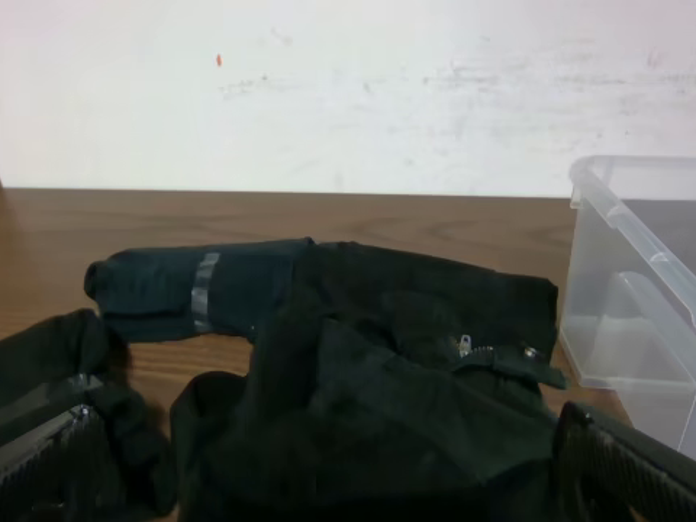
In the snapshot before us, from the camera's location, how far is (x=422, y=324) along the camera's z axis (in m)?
0.313

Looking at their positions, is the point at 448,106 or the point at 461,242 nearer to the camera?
the point at 461,242

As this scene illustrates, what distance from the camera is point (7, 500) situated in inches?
2.59

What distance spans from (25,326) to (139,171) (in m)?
0.295

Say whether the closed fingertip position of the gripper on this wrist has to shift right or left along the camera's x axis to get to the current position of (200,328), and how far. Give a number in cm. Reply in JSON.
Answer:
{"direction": "left", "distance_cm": 11.1}

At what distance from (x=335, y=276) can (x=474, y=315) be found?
4.05 inches

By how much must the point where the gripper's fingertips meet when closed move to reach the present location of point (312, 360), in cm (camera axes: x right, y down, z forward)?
(-1.3, 2.2, 16.8)

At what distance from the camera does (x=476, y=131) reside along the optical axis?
568 mm

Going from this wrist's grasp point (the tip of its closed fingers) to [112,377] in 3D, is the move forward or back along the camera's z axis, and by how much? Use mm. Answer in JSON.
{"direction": "forward", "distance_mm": 195}

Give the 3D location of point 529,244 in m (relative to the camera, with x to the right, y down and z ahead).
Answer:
(0.188, -0.017, 0.499)

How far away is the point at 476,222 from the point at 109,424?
42.3cm

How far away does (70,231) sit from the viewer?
526 millimetres

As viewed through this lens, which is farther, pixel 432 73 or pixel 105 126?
pixel 105 126

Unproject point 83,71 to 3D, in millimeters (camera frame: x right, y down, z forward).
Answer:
(-324, -232, 554)

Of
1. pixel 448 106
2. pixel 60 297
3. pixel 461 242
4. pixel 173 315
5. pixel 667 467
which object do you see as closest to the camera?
pixel 667 467

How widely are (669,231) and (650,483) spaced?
13.03 inches

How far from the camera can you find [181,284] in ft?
1.210

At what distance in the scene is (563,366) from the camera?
1.136 feet

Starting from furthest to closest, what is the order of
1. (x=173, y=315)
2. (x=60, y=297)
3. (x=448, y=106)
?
(x=448, y=106) > (x=60, y=297) > (x=173, y=315)

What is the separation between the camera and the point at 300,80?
0.548 metres

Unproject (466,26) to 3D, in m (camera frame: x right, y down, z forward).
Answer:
(0.126, -0.252, 0.513)

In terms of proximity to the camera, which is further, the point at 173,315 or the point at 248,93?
the point at 248,93

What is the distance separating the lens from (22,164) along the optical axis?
24.43 inches

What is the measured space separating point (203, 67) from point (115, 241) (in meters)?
0.228

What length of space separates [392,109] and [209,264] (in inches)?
11.88

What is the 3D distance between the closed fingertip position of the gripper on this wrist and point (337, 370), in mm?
161

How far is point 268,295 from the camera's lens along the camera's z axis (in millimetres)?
373
